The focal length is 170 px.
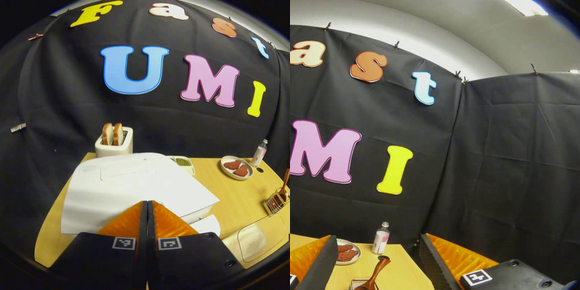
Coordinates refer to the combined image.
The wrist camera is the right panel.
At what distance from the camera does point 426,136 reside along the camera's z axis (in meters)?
1.09

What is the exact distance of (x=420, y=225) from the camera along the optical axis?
1.02 m

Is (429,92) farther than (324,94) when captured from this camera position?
Yes

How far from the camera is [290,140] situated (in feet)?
1.90

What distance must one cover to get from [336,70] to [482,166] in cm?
103.1

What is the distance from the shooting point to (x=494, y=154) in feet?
3.21

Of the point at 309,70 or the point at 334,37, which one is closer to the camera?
the point at 309,70

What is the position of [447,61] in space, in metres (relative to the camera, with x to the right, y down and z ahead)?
(0.187, -0.909, 1.472)

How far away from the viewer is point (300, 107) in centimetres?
61.5

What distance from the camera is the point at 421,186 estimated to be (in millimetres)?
1031

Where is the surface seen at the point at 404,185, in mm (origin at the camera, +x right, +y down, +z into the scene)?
(-173, 266, 955)

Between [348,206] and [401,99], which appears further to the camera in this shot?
[401,99]

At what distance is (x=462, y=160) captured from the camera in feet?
3.62

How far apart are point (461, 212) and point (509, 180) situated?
1.133ft

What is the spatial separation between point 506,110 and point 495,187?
56.9 centimetres

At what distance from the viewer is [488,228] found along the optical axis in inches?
30.54

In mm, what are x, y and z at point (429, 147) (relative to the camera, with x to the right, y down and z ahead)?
(-37, 15, 1094)

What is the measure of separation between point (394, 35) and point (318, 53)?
74.7 cm

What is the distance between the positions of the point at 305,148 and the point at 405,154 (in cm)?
55.0

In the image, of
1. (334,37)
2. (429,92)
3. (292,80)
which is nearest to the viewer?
(292,80)

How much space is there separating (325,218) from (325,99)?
709mm

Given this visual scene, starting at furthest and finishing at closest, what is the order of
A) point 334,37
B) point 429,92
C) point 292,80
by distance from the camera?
point 429,92, point 334,37, point 292,80

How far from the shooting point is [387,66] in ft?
3.17
